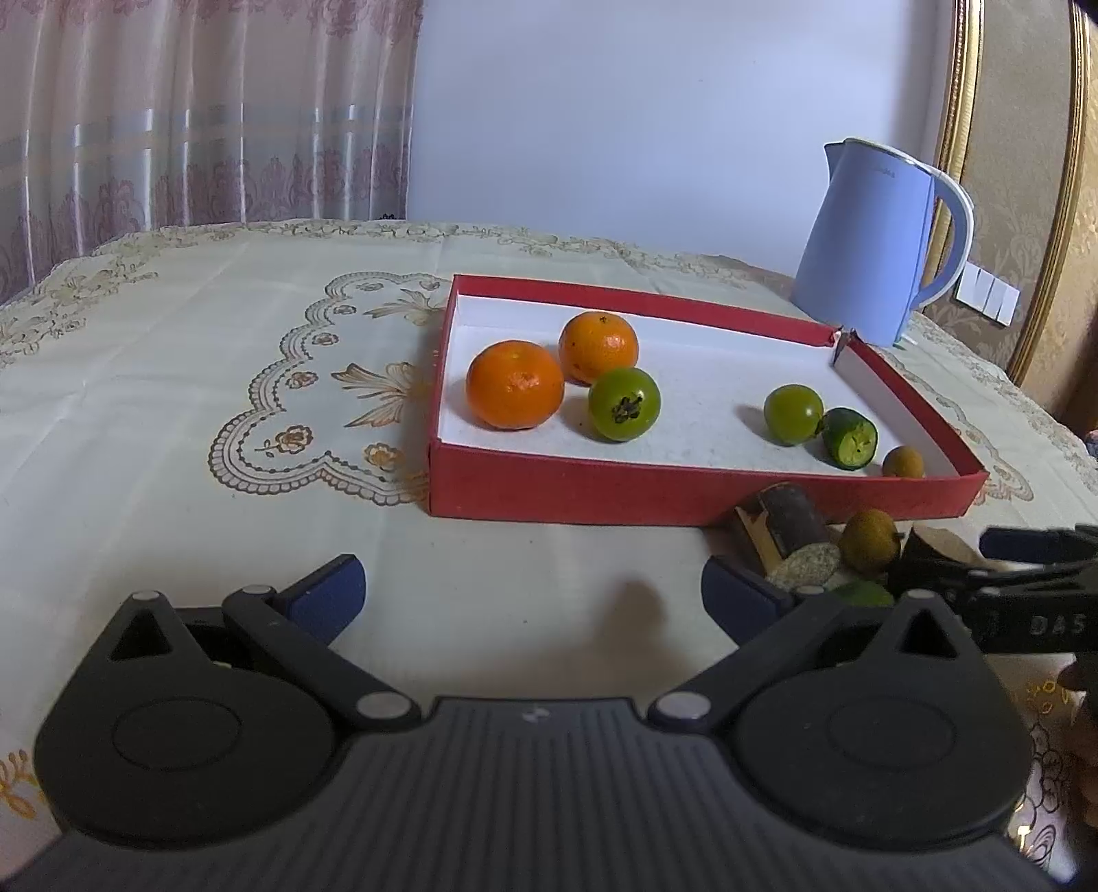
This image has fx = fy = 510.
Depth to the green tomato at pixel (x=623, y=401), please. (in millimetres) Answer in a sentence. The estimated depth of the green tomato at pixel (x=623, y=401) from the camera is 223mm.
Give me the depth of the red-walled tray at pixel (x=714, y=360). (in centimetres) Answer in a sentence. The camera sees the red-walled tray at pixel (x=714, y=360) at a depth of 34.4cm.
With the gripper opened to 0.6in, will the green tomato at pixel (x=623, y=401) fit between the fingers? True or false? false
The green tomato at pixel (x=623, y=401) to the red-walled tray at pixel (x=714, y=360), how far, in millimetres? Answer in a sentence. The Euclidean distance from the green tomato at pixel (x=623, y=401) to the red-walled tray at pixel (x=714, y=360) measures 153mm.
